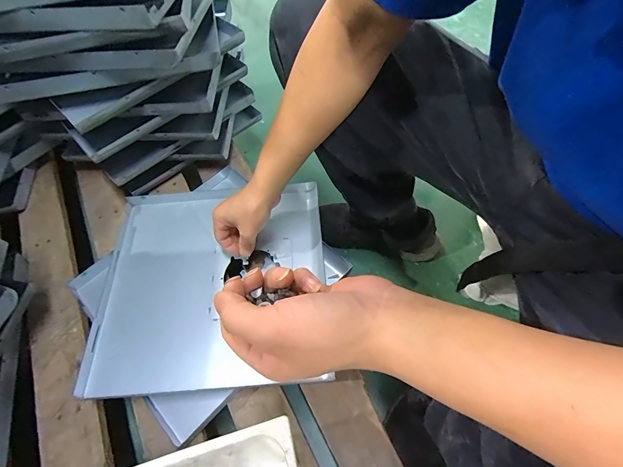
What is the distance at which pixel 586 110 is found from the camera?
0.238 m

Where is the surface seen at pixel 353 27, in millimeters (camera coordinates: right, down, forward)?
(40, -196, 296)

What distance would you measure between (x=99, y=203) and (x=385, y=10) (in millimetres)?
596

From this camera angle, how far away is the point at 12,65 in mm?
427

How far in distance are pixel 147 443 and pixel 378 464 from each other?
30.3 cm

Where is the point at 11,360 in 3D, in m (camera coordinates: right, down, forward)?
(-0.428, 0.182, 0.443)

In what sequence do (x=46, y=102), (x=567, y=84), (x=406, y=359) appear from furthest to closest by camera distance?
(x=46, y=102), (x=567, y=84), (x=406, y=359)

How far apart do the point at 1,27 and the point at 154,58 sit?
0.184 m

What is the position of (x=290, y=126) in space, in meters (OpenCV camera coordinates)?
(-0.025, -0.127, 0.367)

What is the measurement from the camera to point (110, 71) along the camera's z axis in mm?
449

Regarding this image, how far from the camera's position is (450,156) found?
1.296 ft

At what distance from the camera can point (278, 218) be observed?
22.02 inches

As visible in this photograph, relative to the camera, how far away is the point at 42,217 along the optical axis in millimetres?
587

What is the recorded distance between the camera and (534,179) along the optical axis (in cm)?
33.3

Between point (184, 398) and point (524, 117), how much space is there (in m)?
0.501

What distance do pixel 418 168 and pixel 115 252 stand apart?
1.639ft

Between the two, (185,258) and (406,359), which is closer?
(406,359)

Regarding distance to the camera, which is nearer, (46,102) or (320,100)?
(320,100)

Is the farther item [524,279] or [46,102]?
[46,102]

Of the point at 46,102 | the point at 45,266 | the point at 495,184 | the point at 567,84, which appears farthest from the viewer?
the point at 45,266

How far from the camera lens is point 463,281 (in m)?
0.447

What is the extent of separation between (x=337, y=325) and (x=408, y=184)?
416 millimetres

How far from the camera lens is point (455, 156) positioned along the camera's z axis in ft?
1.287
